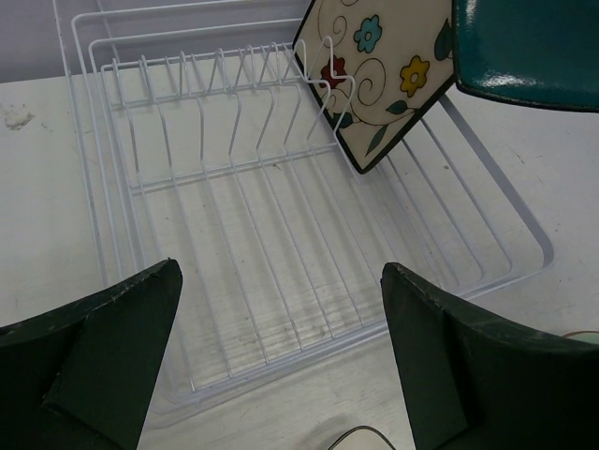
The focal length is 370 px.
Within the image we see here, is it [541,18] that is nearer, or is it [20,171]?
[541,18]

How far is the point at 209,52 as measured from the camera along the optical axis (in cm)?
44.9

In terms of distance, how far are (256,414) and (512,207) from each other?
364mm

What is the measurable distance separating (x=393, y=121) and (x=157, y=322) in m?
0.296

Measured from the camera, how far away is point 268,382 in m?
0.305

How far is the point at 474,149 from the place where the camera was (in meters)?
0.459

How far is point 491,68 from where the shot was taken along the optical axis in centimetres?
23.5

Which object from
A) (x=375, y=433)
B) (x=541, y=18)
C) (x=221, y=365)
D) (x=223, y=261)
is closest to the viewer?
(x=541, y=18)

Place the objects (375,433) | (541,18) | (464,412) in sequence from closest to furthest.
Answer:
(464,412) < (541,18) < (375,433)

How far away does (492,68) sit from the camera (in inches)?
9.25

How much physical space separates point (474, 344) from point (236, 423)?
0.870 ft

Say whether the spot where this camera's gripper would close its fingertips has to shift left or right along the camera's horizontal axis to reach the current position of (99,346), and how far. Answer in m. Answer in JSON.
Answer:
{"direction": "left", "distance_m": 0.043}

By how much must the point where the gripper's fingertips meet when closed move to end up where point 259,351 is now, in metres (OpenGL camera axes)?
(-0.023, -0.088, -0.165)

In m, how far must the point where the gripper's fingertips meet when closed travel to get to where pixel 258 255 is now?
0.203

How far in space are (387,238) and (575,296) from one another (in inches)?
8.49

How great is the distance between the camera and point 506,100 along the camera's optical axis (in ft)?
0.767

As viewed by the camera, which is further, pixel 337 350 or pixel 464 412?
pixel 337 350

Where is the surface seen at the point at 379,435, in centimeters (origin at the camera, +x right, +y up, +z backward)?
(6.6, -15.6, -27.6)

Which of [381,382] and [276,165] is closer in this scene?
[381,382]

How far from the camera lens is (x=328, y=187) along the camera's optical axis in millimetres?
397

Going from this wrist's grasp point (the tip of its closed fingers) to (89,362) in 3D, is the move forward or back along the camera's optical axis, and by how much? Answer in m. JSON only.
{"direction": "back", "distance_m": 0.063}

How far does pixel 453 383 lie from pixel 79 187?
0.367 metres

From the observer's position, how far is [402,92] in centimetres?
33.9

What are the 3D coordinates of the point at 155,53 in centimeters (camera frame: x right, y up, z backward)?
(-15.9, 20.3, -42.4)

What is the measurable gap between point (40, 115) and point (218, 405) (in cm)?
33.7

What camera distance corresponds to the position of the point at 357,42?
0.381 meters

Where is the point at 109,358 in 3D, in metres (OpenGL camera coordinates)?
(-0.048, -0.034, -0.095)
